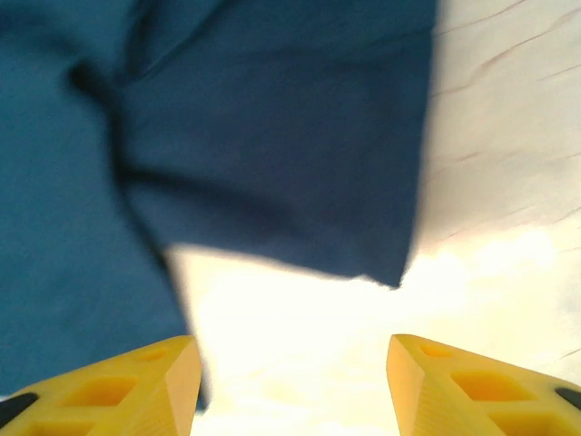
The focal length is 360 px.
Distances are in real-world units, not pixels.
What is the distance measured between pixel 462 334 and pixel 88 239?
0.504 ft

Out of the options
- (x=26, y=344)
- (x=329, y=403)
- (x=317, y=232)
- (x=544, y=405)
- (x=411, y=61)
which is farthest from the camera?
(x=26, y=344)

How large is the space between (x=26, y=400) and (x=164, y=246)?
8.4 cm

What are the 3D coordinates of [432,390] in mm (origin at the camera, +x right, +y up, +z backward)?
(27, -31, -64)

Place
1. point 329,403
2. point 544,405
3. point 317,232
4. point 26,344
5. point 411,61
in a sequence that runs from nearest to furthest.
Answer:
1. point 544,405
2. point 411,61
3. point 317,232
4. point 329,403
5. point 26,344

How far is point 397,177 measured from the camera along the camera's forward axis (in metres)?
0.115

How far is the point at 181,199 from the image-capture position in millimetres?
135

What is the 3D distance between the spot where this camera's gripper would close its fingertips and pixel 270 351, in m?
0.061

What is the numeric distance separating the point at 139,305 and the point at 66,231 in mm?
44

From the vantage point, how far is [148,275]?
5.91 inches

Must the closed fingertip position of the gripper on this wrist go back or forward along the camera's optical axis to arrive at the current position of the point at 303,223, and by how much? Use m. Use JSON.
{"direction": "forward", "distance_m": 0.035}

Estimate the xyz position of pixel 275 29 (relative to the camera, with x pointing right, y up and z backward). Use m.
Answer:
(-0.003, 0.058, -0.109)

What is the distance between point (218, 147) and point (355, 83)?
51mm

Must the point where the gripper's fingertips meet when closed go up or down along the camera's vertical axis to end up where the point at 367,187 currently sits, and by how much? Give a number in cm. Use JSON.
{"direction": "up", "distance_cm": 4.6}

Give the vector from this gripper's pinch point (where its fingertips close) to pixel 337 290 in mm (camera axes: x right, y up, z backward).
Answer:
(18, 8, -41)

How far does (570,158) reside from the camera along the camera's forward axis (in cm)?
10.4

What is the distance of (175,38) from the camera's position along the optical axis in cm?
11.6

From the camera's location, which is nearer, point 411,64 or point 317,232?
point 411,64

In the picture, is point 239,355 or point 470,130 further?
point 239,355

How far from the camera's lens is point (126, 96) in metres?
0.126

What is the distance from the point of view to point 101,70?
125mm

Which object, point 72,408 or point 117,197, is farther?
point 117,197

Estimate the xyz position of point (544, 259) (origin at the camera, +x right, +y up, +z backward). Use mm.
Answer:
(84, -13, -115)

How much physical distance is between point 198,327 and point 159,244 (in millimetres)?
40

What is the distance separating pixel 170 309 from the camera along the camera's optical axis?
15.3 centimetres

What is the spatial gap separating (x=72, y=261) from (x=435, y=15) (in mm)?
166

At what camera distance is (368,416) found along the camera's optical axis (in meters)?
0.151
